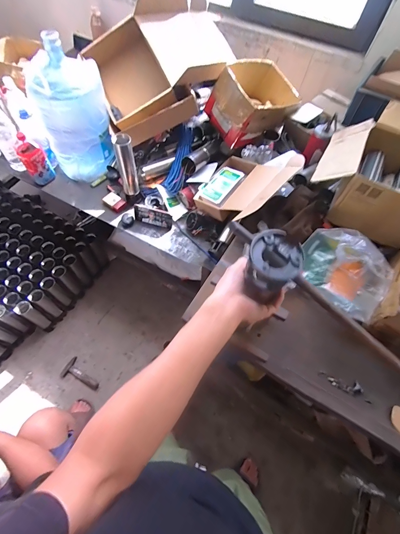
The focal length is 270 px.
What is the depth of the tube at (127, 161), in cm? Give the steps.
Edges: (119, 132), (133, 197)
Real span ≈ 25.5 cm
Span in pixels = √((133 − 119)² + (197 − 132)²) = 66 px
Distance = focal length × real span ÷ span in pixels = 270 × 25.5 ÷ 66 = 104.3 cm
